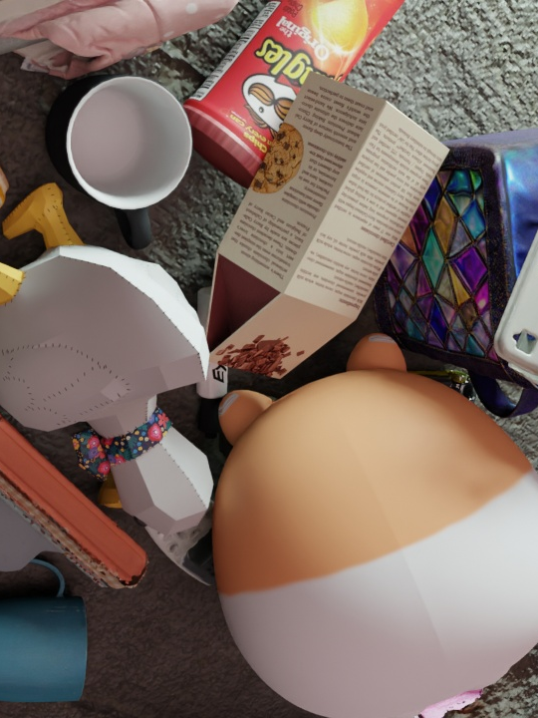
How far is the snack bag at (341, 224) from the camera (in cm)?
65.0
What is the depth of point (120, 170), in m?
0.59
